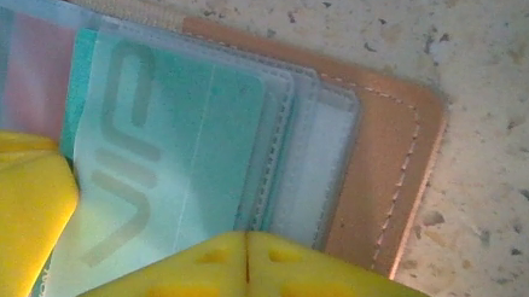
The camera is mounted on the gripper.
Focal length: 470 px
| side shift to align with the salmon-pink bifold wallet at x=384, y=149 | 0.025 m right |
